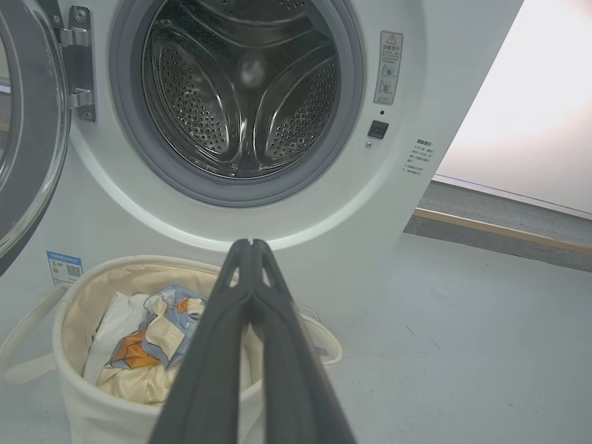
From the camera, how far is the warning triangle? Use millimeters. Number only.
361
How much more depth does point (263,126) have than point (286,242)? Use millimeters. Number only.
244
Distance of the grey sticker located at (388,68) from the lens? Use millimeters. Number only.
378
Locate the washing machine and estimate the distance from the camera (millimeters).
(358,203), 462 millimeters
